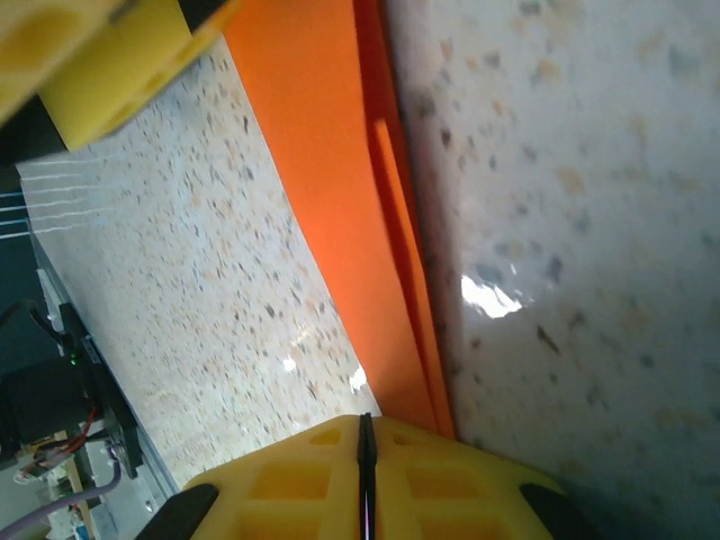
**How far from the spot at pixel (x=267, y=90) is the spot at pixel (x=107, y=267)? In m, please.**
It comes to 0.226 metres.

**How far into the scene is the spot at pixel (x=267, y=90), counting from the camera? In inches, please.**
Roughly 3.6 inches from the viewpoint.

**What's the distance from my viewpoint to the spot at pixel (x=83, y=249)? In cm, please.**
That's 31.5 centimetres.

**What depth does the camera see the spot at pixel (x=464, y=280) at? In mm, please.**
That's 69 millimetres.

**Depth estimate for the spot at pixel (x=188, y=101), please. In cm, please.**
Close to 12.7 centimetres.

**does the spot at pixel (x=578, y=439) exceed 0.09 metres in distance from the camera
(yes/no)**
No

